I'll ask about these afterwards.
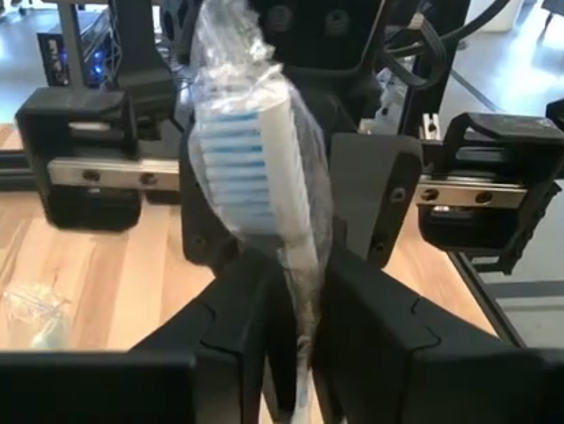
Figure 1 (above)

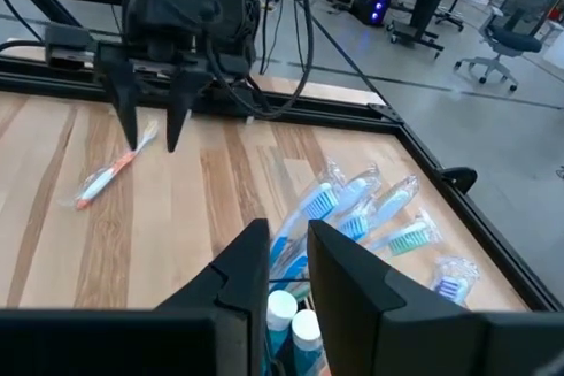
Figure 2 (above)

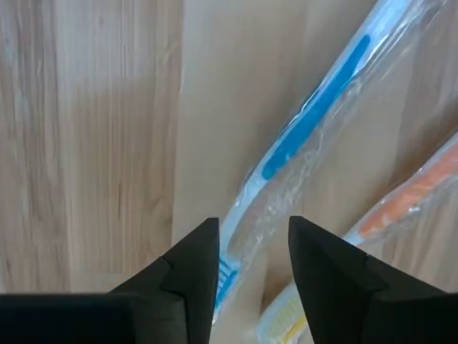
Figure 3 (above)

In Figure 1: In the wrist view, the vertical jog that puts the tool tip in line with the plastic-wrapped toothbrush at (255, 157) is 3.2cm up.
